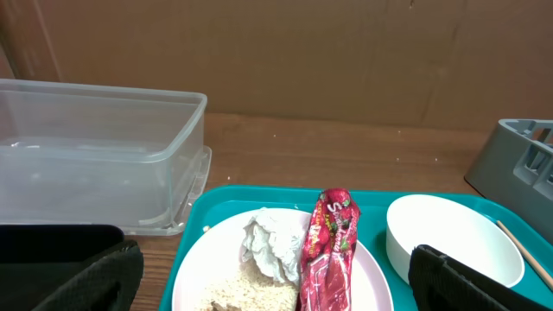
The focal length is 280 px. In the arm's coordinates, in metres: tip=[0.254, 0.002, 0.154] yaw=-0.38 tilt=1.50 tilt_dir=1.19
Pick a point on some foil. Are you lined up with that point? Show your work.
Foil: pixel (272, 246)
Going straight down, the gripper lands: below the image
Gap right in the image ≈ 0.006 m
Gap up in the image ≈ 0.117 m
Image right, in the arm's axes = (cos(yaw), sin(yaw)) = (cos(-0.38), sin(-0.38)) = (0.929, -0.371)
Image up, in the arm's axes = (-sin(yaw), cos(yaw)) = (0.371, 0.929)
Move = gap right × image right + gap up × image up = 0.006 × (0.929, -0.371) + 0.117 × (0.371, 0.929) = (0.049, 0.106) m
New position = tip + move = (0.254, 0.002) + (0.049, 0.106) = (0.303, 0.108) m
Length of the move = √(0.049² + 0.106²) = 0.117 m
Lined up (within 0.02 m)? 0.117 ≥ 0.02, so no
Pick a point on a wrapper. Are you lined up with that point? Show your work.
Wrapper: pixel (328, 250)
Going straight down, the gripper lands: below the image
Gap right in the image ≈ 0.056 m
Gap up in the image ≈ 0.108 m
Image right, in the arm's axes = (cos(yaw), sin(yaw)) = (cos(-0.38), sin(-0.38)) = (0.929, -0.371)
Image up, in the arm's axes = (-sin(yaw), cos(yaw)) = (0.371, 0.929)
Move = gap right × image right + gap up × image up = 0.056 × (0.929, -0.371) + 0.108 × (0.371, 0.929) = (0.092, 0.080) m
New position = tip + move = (0.254, 0.002) + (0.092, 0.080) = (0.346, 0.082) m
Length of the move = √(0.092² + 0.080²) = 0.122 m
Lined up (within 0.02 m)? 0.122 ≥ 0.02, so no
